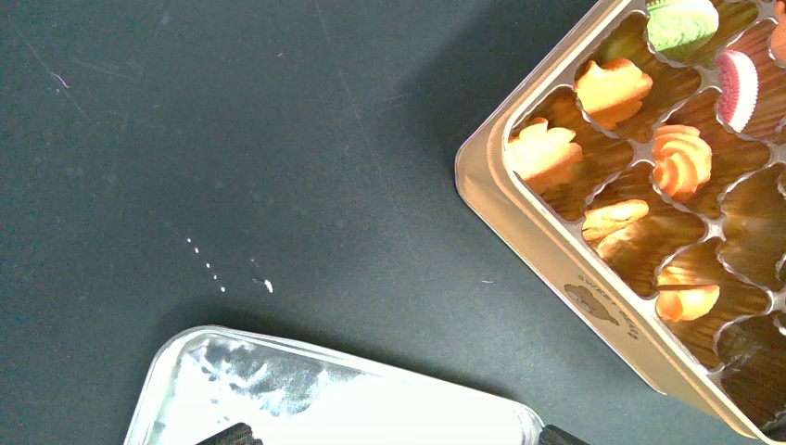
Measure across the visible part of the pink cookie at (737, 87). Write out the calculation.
Physical size ≈ 3.5 cm
Endpoints: (737, 52), (737, 131)
Size in pixels = 131 − 52 = 79 px
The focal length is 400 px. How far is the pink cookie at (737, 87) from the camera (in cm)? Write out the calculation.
Distance = focal length × physical size ÷ size in pixels = 400 × 3.5 ÷ 79 = 17.7 cm
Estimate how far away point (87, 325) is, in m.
0.173
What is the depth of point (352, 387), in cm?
18.7
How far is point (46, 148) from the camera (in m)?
0.171
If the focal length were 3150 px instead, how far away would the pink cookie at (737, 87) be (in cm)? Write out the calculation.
Distance = focal length × physical size ÷ size in pixels = 3150 × 3.5 ÷ 79 = 139.6 cm
